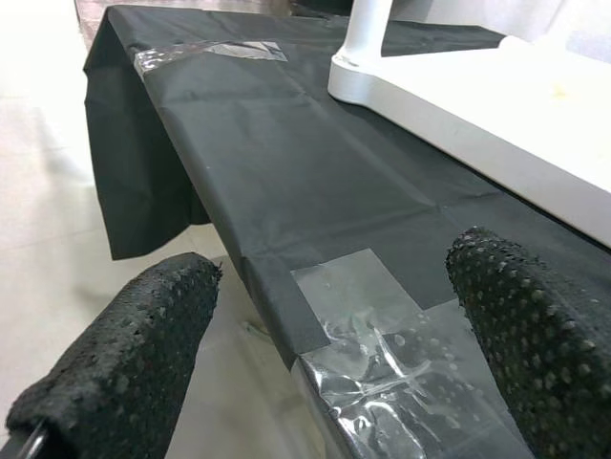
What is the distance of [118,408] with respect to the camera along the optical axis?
0.195 feet

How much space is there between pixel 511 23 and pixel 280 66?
684 millimetres

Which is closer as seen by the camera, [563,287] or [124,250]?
[563,287]

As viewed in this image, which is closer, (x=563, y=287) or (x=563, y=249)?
(x=563, y=287)

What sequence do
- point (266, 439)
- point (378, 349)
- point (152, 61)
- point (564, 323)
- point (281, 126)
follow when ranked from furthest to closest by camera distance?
point (266, 439), point (152, 61), point (281, 126), point (378, 349), point (564, 323)

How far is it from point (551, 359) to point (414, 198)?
225 mm

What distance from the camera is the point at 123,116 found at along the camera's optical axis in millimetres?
635

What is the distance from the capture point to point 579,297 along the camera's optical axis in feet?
0.220

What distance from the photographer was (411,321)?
0.192m

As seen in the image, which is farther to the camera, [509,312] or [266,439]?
[266,439]

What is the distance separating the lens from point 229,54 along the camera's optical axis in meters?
0.435

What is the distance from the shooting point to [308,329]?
0.183 meters

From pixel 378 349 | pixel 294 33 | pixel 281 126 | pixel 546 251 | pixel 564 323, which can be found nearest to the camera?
pixel 564 323

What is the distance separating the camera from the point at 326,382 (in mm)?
165

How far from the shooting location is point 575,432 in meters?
0.060

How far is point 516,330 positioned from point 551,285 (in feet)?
0.034

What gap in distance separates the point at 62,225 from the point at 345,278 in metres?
1.066

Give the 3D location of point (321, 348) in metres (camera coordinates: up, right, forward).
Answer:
(-0.054, 0.006, 0.177)

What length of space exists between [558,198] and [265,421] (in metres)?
0.703

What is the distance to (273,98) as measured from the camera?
0.369 meters

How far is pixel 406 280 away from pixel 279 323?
7.5 centimetres

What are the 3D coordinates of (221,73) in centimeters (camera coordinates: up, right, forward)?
(15.8, -8.7, 39.4)

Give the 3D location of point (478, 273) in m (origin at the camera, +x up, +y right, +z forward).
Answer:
(-0.010, 0.038, 0.086)
